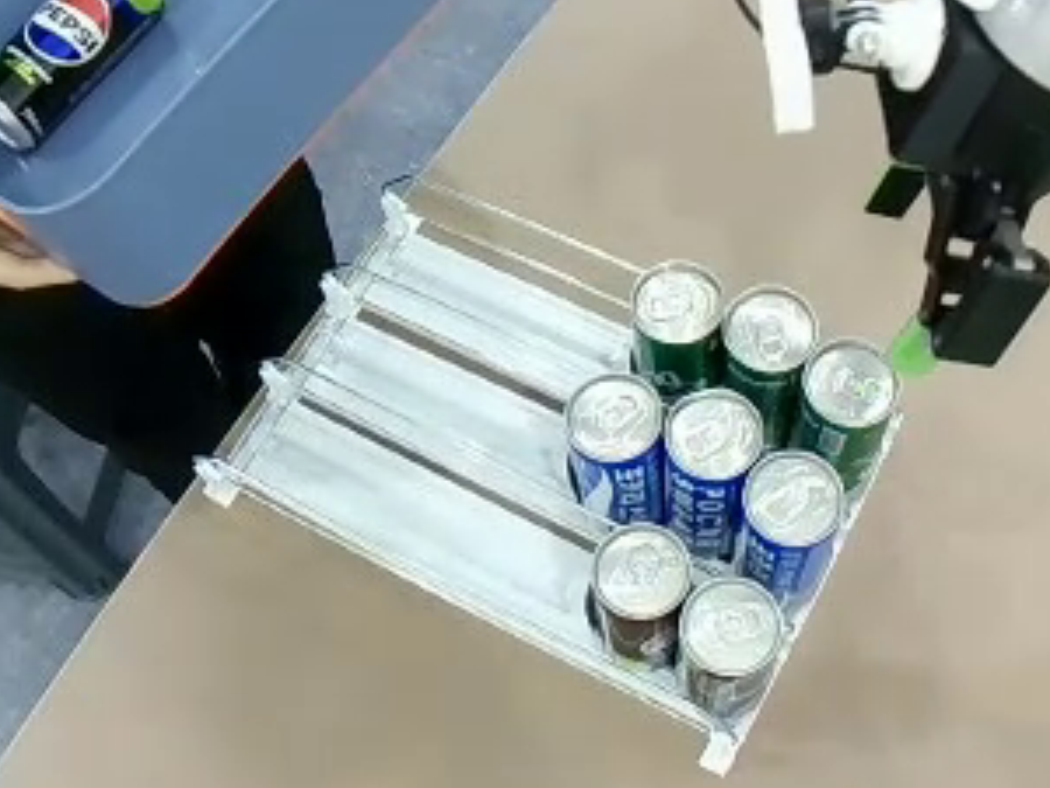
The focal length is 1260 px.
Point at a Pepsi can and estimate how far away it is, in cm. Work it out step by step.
Location: (614, 422)
Edges: (572, 450), (659, 450)
Apparent size = 659 - 572 = 87 px
Actual size ≈ 4.5 cm
Depth = focal length · actual size / apparent size = 1260 · 4.5 / 87 = 65.2 cm
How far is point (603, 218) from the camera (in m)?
0.861
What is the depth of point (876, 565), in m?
0.746
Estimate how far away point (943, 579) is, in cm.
73.7
